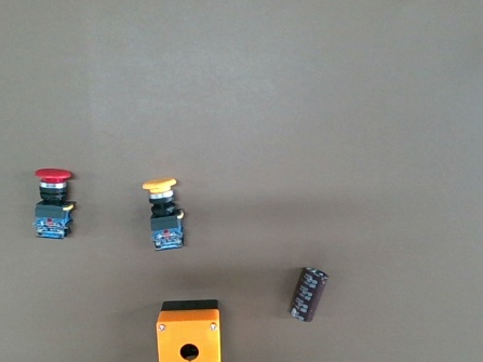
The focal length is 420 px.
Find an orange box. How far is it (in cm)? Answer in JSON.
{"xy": [188, 325], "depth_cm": 47.8}
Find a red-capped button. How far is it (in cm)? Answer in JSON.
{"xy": [49, 174], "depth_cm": 46.9}
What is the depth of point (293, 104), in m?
0.48
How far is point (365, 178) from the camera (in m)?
0.50
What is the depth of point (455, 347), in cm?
55.5
